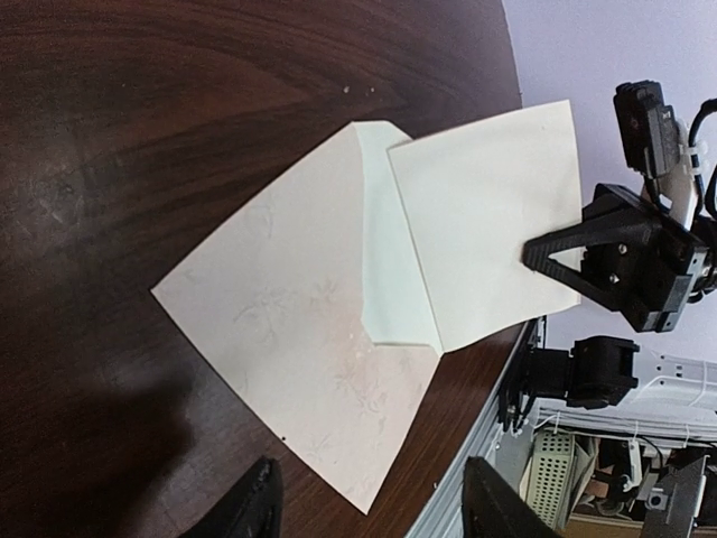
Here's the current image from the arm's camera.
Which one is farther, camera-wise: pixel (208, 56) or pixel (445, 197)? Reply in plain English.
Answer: Seen from the camera, of pixel (208, 56) and pixel (445, 197) the further one is pixel (445, 197).
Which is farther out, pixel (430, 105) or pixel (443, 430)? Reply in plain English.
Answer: Ranking pixel (430, 105) and pixel (443, 430) by depth, the farther comes out as pixel (443, 430).
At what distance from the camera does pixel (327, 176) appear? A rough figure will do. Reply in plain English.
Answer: The camera sees pixel (327, 176) at a depth of 6 in.
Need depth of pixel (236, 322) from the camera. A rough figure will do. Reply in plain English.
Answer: The photo places pixel (236, 322) at a depth of 4 in.
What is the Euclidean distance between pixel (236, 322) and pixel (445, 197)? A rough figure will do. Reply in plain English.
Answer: In the real scene, pixel (236, 322) and pixel (445, 197) are separated by 5 in, point to point.
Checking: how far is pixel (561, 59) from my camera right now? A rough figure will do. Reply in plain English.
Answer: The distance between the lens and pixel (561, 59) is 19 in.
